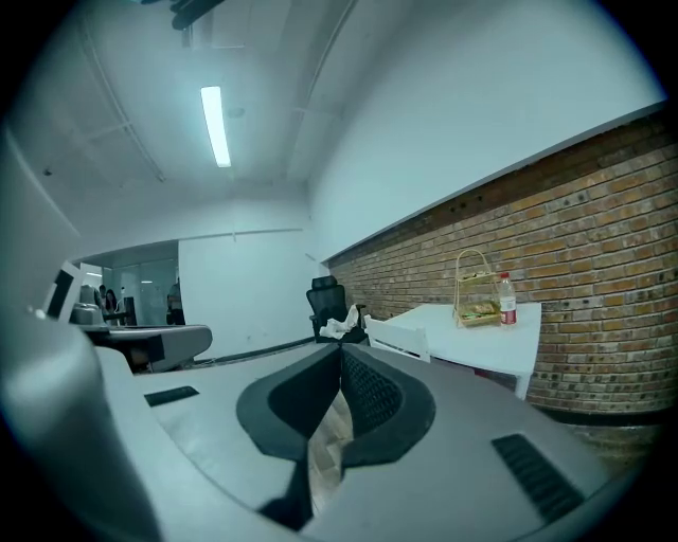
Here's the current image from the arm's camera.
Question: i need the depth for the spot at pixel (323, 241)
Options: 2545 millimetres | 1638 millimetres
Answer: 2545 millimetres

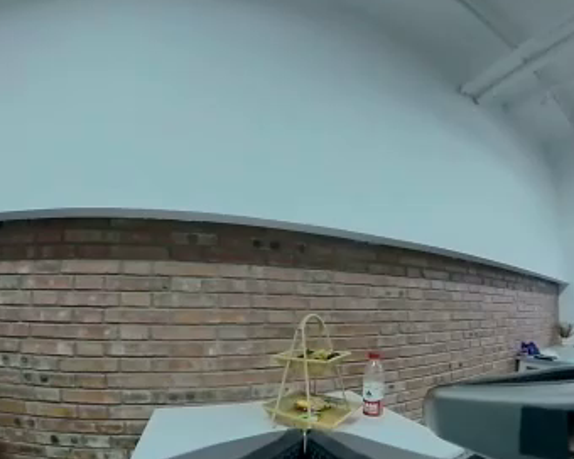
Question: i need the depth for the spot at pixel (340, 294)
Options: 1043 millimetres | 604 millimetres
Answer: 1043 millimetres

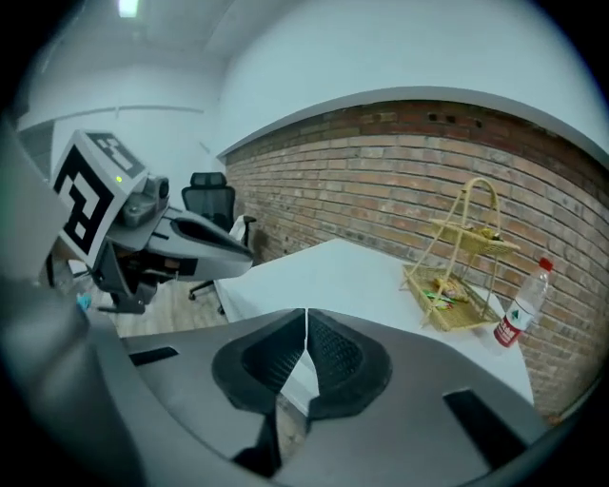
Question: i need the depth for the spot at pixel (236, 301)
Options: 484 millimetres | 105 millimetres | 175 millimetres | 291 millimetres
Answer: 291 millimetres

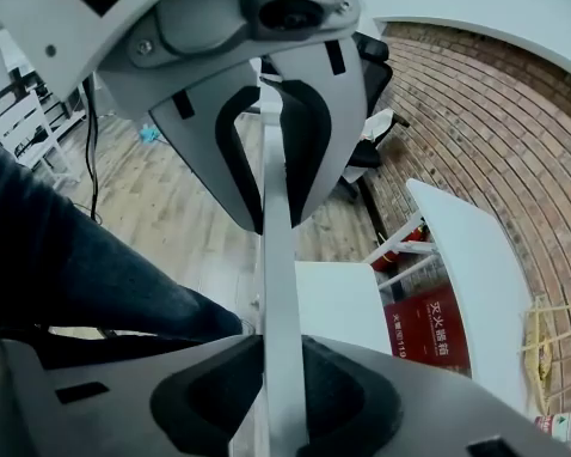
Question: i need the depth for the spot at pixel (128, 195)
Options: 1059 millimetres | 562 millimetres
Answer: 1059 millimetres

